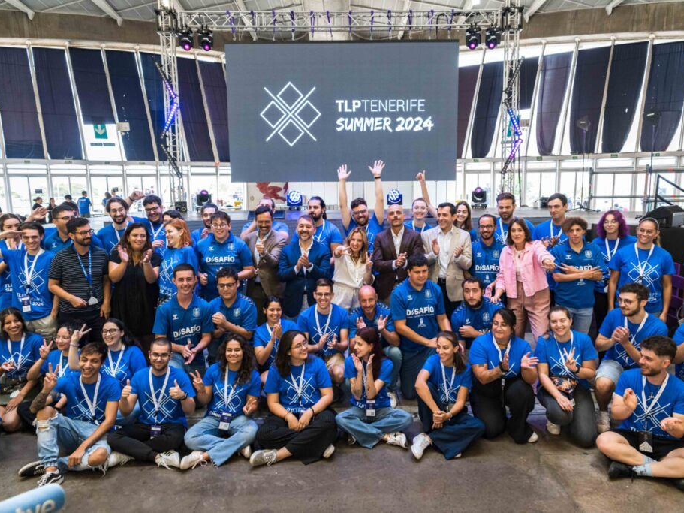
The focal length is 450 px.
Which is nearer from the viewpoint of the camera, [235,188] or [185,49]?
[185,49]

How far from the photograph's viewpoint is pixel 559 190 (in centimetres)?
1577

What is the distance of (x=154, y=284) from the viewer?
4.16 metres

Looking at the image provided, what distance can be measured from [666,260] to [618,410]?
1.70 metres

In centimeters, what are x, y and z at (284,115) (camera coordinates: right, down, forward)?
(-96, -235, 758)

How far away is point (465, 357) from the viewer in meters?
3.43

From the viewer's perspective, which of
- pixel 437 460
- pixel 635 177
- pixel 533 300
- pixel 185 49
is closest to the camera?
pixel 437 460

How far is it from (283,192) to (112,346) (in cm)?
1494

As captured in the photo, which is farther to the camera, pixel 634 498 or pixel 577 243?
pixel 577 243

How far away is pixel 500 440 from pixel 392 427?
81 centimetres

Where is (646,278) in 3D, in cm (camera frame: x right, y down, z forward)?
(262, 19, 380)

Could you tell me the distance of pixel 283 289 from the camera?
4656 millimetres

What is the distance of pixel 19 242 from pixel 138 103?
1318 centimetres

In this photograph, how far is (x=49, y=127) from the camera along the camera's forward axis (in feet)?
49.2

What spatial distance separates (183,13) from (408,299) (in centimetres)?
830

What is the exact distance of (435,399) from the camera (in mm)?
3268

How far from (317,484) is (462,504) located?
890mm

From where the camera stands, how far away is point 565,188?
621 inches

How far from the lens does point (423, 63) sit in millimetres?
7407

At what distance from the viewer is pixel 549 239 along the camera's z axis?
13.7ft

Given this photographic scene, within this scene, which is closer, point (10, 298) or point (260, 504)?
point (260, 504)

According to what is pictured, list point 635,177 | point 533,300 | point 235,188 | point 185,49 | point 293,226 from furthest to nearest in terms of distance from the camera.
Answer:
point 235,188, point 635,177, point 185,49, point 293,226, point 533,300

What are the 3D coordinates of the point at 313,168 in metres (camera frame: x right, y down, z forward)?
(-0.48, -1.49, 7.71)
